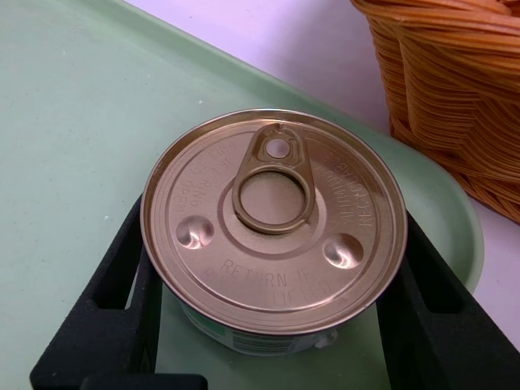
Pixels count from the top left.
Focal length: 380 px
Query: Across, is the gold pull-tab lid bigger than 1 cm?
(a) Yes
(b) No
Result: a
